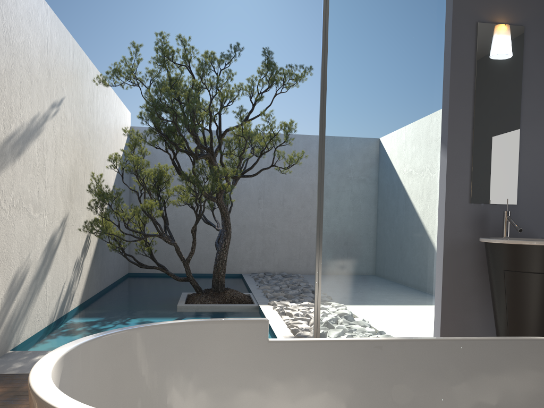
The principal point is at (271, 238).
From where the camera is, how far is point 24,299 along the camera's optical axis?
3922 mm

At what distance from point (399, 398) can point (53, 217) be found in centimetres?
400

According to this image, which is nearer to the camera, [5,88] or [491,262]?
[491,262]

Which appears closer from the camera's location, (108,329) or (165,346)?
(165,346)

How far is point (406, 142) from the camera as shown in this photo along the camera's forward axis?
11.1 ft

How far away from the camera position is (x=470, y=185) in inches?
132

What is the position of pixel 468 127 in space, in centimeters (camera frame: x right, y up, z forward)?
(139, 79, 333)

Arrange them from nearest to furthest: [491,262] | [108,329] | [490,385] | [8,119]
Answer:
[490,385] → [491,262] → [8,119] → [108,329]

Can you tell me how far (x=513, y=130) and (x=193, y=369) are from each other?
116 inches

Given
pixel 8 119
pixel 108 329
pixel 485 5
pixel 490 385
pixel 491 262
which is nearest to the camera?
pixel 490 385

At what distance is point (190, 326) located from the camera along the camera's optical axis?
61.4 inches

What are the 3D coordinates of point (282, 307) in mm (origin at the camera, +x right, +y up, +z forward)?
(129, -829, 5585)

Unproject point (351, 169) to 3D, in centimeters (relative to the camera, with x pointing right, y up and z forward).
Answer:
(57, 49, 336)

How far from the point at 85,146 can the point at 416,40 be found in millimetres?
4063

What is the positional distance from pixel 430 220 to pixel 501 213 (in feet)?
1.64

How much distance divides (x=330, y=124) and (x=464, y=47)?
108 cm

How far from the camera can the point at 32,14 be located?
13.0 feet

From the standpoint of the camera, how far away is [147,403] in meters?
1.47

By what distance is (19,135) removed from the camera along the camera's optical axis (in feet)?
12.3

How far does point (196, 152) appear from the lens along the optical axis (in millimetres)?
5203

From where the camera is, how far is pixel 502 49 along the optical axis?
3.27 m

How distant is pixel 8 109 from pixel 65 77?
1504mm

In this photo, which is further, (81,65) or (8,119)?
(81,65)
